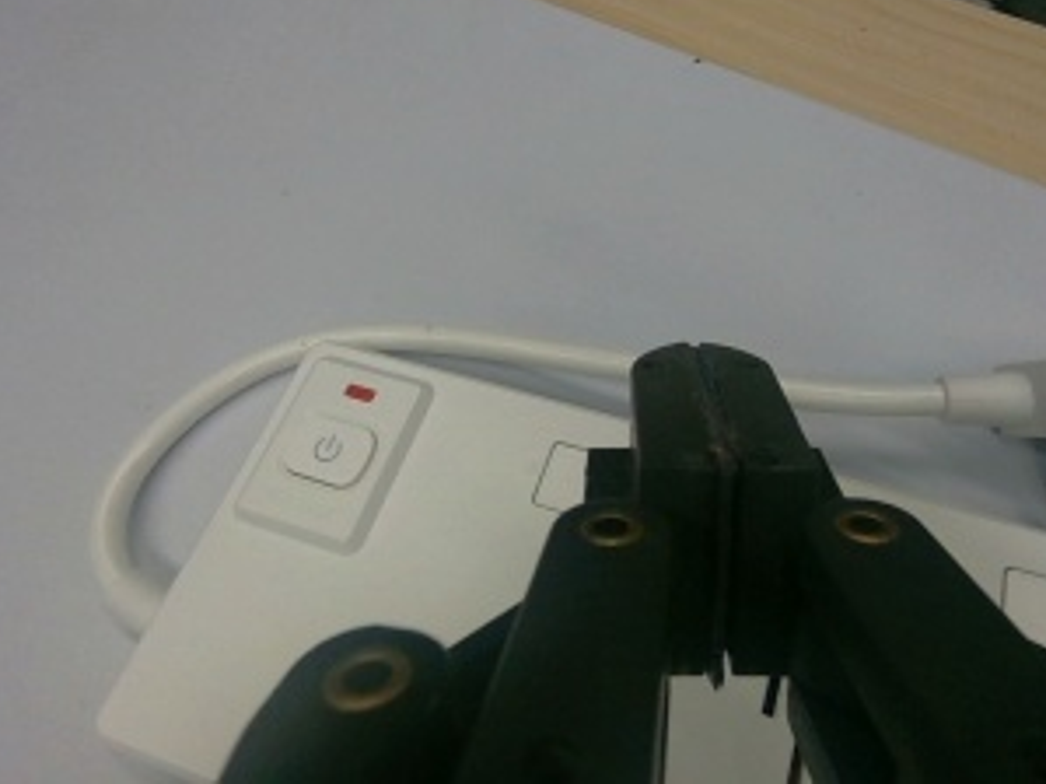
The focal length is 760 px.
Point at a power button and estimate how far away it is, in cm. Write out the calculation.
Position in the image: (327, 449)
Opposite edges: (319, 482), (339, 422)
Size in the image = sqrt((339 - 319)^2 + (482 - 422)^2) = 63 px
Real size ≈ 1.3 cm
Distance from the camera = focal length * real size / size in the image = 760 * 1.3 / 63 = 15.7 cm
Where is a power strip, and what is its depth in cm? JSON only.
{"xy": [411, 477], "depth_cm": 15.4}
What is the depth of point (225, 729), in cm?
13.3
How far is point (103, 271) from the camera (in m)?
0.218
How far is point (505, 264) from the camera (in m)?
0.210
